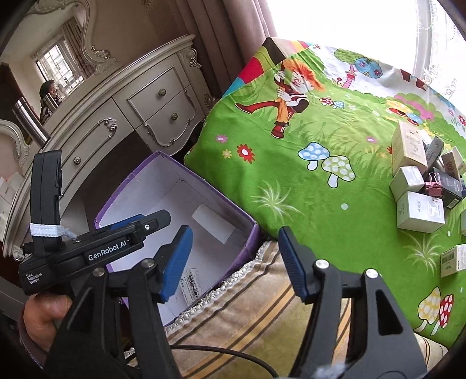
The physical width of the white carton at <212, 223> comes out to 3.7 cm.
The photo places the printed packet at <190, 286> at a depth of 27.8 cm.
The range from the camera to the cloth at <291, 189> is 24.9 cm.
